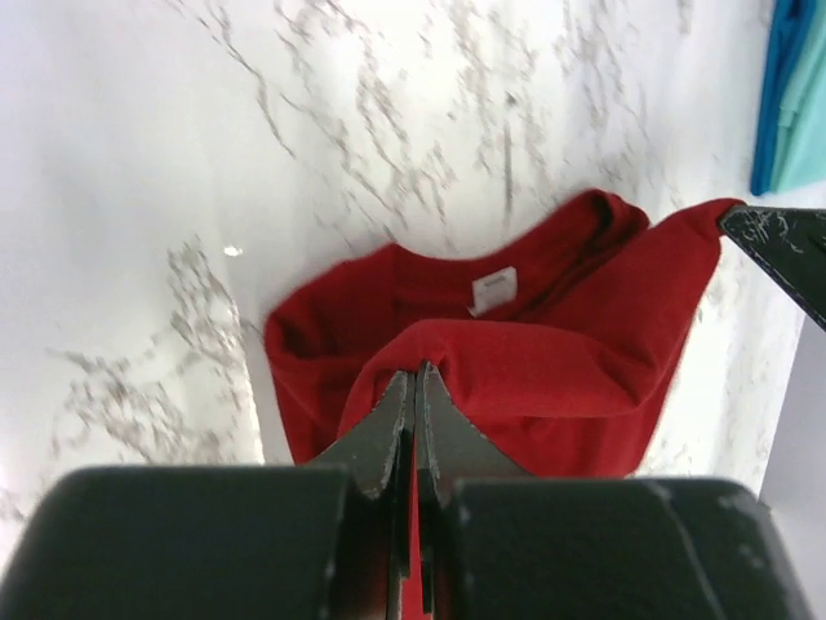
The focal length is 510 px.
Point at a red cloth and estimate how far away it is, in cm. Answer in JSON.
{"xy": [560, 373], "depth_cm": 18.4}
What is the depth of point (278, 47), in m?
0.17
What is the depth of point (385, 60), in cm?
19.6
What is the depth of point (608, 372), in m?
0.20
